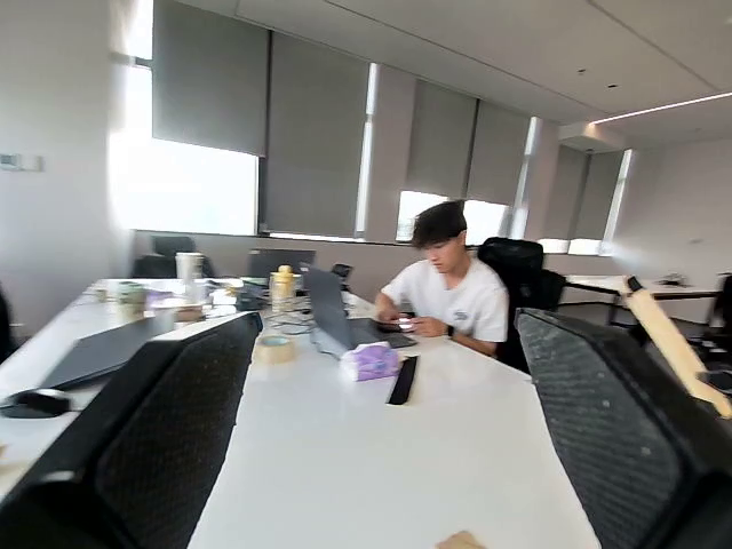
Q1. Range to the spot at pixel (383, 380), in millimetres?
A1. 850 millimetres

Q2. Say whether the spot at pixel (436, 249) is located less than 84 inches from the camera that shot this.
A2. yes

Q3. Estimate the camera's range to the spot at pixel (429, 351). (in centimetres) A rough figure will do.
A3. 109 centimetres

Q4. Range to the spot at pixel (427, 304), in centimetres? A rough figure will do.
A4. 126 centimetres

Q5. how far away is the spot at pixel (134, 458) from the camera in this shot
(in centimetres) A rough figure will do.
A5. 5 centimetres

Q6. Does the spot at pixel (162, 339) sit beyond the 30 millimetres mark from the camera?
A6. yes

